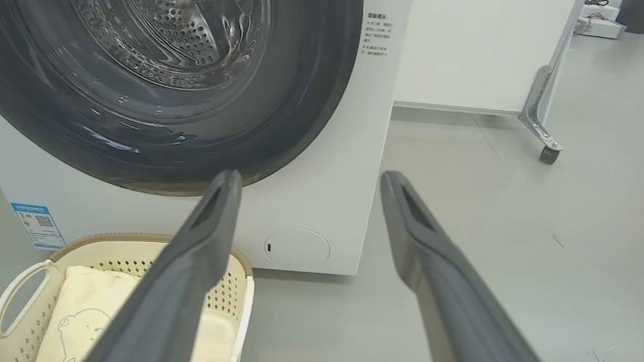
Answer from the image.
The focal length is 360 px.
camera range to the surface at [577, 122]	130.9 centimeters
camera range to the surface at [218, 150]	42.9 centimeters
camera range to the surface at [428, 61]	103.2 centimeters
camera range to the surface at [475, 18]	96.2 centimeters
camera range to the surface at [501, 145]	112.9 centimeters
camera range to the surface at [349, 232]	56.7 centimeters
